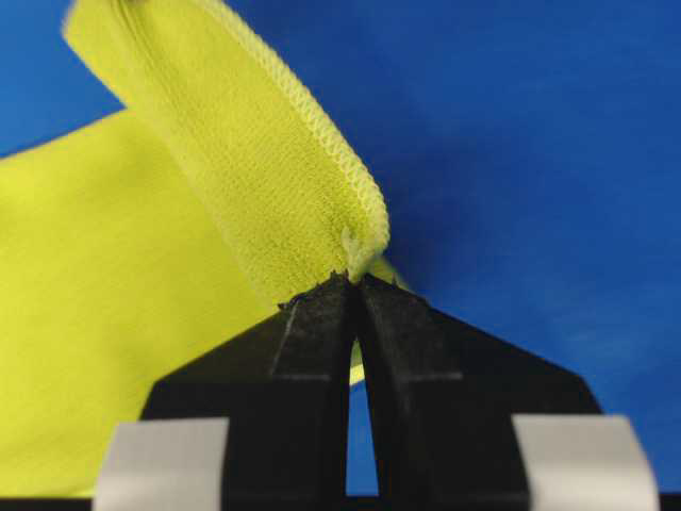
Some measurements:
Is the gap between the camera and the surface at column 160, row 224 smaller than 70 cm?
yes
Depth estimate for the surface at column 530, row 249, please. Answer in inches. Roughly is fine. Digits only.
11
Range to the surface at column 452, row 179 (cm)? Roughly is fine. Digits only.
29
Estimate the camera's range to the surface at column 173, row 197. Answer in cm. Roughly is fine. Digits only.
28
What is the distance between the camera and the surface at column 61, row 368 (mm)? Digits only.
260
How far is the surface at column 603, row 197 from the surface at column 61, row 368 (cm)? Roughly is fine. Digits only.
23
